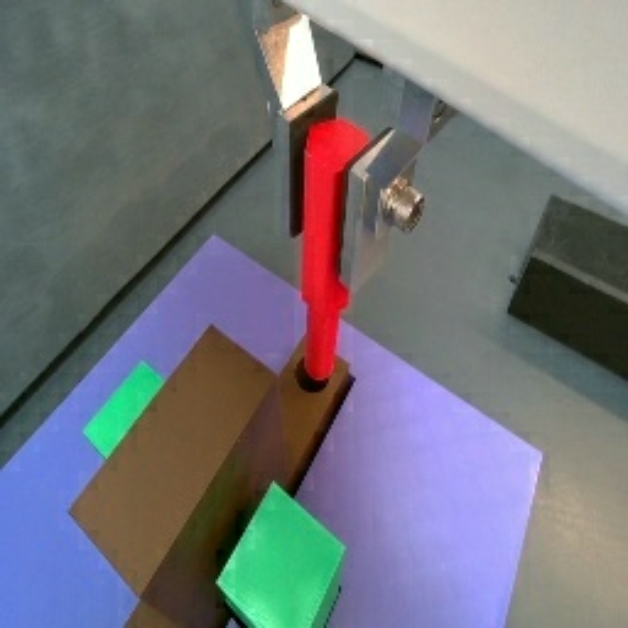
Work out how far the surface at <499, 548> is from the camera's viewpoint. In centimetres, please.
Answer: 17.5
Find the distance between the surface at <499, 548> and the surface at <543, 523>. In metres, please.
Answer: 0.080
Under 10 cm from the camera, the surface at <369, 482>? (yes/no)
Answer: no
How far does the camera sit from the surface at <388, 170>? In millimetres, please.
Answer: 105
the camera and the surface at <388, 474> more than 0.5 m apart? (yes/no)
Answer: no
